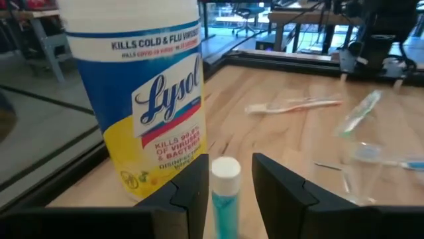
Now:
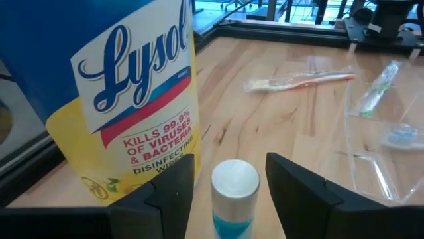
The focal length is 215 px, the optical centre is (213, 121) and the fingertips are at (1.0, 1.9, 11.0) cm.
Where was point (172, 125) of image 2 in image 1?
[187, 135]
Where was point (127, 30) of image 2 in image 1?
[164, 77]
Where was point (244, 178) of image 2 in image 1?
[231, 167]
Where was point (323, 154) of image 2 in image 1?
[305, 165]
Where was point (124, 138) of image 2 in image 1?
[155, 142]
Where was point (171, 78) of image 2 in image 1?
[188, 104]
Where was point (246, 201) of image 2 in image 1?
[231, 181]
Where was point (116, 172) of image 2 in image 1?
[147, 166]
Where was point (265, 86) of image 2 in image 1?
[263, 109]
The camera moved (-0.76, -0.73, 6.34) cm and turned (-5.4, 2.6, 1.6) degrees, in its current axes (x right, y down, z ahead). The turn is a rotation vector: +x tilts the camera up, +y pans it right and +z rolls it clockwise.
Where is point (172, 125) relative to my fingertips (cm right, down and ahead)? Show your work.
Match in image 1: (187, 135)
Lens distortion: small
With the camera's turn undone = (187, 135) rotated by (5.4, -2.6, -1.6) degrees = (177, 116)
Shift in y = 116 - 125 = -9 px, too small to triangulate
Estimated depth ~ 13.7 cm
Right of the camera = (x - centre x) * depth / focal length = (172 - 213) * 13.7 / 215 = -2.6 cm
Down from the camera = (y - centre y) * depth / focal length = (125 - 121) * 13.7 / 215 = 0.3 cm
From the fingertips = (right, down, depth) - fingertips = (-2.6, 0.3, 13.7) - (1.0, 1.9, 11.0) = (-3.6, -1.6, 2.7) cm
Would closing now pinch that exact spot? no
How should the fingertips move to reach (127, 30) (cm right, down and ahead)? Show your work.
Match in image 1: (164, 77)
Lens distortion: small
With the camera's turn undone = (164, 77) rotated by (5.4, -2.6, -1.6) degrees = (151, 56)
Shift in y = 56 - 30 = 26 px
Pixels from centre = 56 - 121 = -65 px
Depth = (focal length * move down - pixels from centre * move ahead) / shift = (215 * (-0.73) - (-65) * 6.34) / 26 = (-156.95 - (-412.1)) / 26 = 255.15 / 26 = 9.8 cm
Right of the camera = (x - centre x) * depth / focal length = (127 - 213) * 9.8 / 215 = -3.9 cm
Down from the camera = (y - centre y) * depth / focal length = (30 - 121) * 9.8 / 215 = -4.1 cm
From the fingertips = (right, down, depth) - fingertips = (-3.9, -4.1, 9.8) - (1.0, 1.9, 11.0) = (-4.9, -6.0, -1.2) cm
Would closing now pinch that exact spot? no
